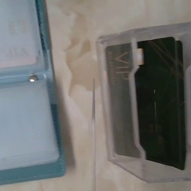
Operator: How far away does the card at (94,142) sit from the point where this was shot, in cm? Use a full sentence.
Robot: From where the picture was taken, the card at (94,142) is about 20.8 centimetres away.
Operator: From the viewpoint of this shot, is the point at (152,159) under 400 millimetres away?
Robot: Yes
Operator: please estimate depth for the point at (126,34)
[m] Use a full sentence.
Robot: From the viewpoint of this photo, the point at (126,34) is 0.187 metres away.
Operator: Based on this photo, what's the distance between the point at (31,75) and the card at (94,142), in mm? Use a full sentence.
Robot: Measured point to point, the point at (31,75) and the card at (94,142) are 76 millimetres apart.
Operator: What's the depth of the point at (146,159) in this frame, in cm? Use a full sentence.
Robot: The point at (146,159) appears at a camera distance of 18.3 centimetres.
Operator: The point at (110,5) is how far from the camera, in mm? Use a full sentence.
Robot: From the lens, the point at (110,5) is about 196 millimetres away.
